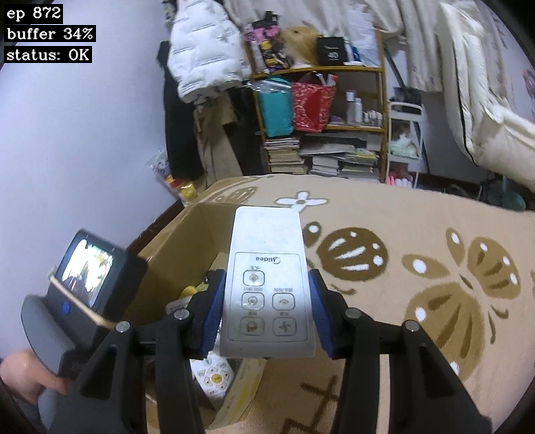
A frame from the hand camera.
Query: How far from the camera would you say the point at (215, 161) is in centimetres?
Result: Approx. 115 cm
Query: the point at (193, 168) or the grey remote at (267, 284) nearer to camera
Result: The grey remote at (267, 284)
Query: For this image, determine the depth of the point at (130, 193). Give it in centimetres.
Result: Approx. 100 cm
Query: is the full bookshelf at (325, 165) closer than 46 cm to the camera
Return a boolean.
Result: False
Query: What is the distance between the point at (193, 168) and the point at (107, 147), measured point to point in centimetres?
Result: Approx. 53 cm
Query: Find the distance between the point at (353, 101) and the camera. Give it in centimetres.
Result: Approx. 90 cm
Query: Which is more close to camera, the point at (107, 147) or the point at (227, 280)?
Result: The point at (227, 280)
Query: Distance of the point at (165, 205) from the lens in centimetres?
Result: Approx. 126 cm
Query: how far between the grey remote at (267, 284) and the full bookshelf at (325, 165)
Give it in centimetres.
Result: Approx. 111 cm
